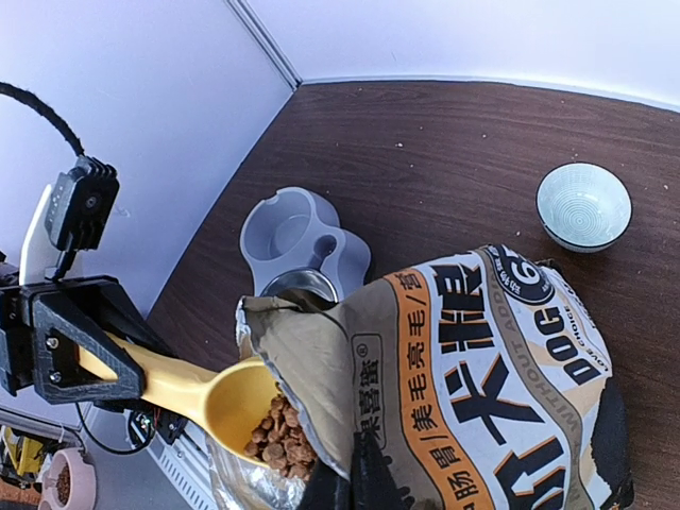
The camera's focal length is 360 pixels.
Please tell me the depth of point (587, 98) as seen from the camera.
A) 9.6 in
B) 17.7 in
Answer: B
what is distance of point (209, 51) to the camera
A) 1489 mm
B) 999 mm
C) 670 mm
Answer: C
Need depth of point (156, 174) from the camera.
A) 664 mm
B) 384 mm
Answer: A
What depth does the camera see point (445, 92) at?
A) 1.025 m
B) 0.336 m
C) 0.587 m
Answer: C
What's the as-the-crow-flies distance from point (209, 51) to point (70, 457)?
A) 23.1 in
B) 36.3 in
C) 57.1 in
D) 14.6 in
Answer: B
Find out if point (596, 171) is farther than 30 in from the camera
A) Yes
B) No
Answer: B
